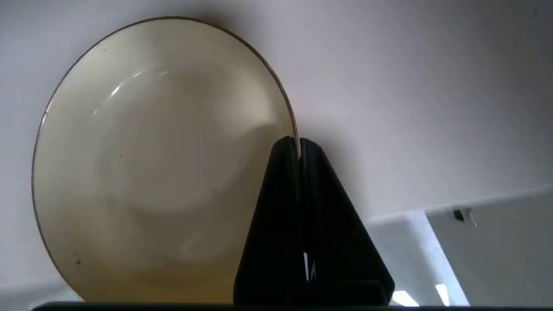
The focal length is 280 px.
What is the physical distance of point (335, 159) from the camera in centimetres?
15.9

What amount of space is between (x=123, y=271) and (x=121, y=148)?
0.072 m

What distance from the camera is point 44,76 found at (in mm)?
197

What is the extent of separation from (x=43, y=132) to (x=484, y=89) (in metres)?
0.241

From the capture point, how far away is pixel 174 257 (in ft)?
0.538

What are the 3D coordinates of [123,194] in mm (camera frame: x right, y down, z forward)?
(-91, 25, 172)

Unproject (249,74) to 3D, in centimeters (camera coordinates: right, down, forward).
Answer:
(-1.4, -4.2, 15.1)

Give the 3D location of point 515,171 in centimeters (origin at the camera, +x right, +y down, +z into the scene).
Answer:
(12.3, 0.9, 14.5)

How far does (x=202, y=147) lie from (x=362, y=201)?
3.75 inches

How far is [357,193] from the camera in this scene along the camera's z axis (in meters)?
0.155

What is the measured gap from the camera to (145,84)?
6.70 inches

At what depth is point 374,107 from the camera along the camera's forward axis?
15.8cm

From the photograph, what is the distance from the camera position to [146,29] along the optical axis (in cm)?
15.2

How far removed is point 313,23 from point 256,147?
0.080 m

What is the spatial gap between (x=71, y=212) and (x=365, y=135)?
0.566 ft

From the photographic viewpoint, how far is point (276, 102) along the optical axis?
0.144m

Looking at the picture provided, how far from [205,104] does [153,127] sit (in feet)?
0.117

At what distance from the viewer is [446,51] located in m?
0.155
